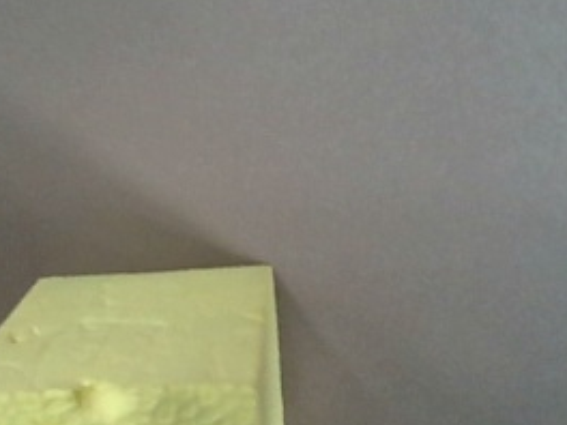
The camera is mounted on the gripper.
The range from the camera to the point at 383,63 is 7 in.
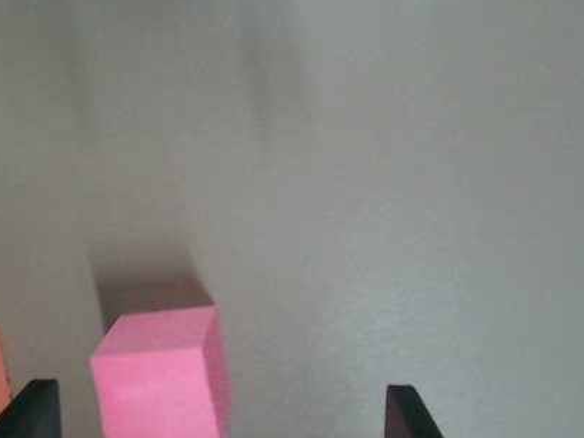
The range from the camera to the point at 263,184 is 12 in.
